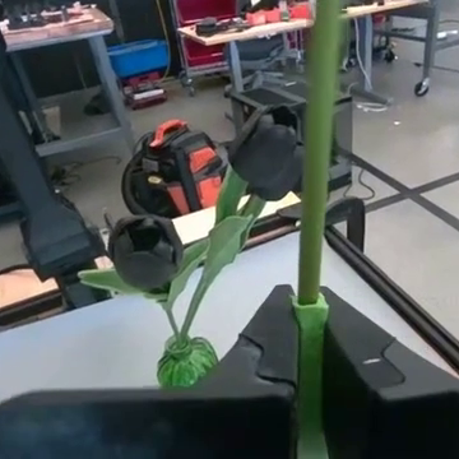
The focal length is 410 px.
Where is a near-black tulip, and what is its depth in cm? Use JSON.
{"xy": [144, 247], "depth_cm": 18.0}
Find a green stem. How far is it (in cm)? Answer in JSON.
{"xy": [323, 123], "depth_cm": 8.2}
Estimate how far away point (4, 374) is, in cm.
48.8
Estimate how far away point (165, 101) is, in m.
3.912
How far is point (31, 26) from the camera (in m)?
2.239
